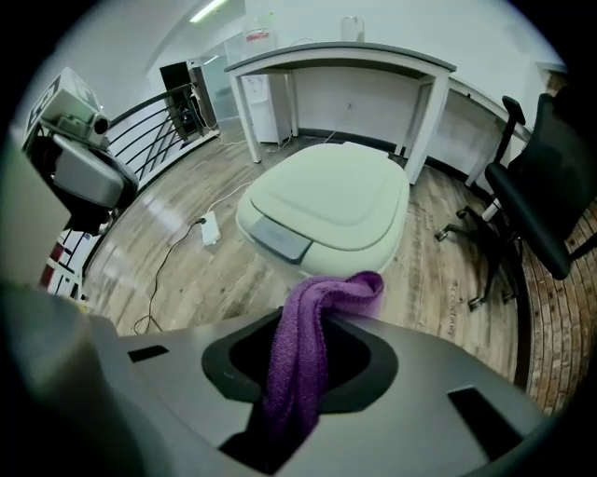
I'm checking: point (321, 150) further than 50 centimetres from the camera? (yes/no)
No.
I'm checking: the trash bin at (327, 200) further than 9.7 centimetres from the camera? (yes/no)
Yes.
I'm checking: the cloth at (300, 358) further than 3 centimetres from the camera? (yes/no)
Yes.
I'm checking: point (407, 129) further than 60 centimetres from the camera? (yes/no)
Yes.
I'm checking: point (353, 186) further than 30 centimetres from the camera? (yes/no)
No.
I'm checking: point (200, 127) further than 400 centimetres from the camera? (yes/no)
No.
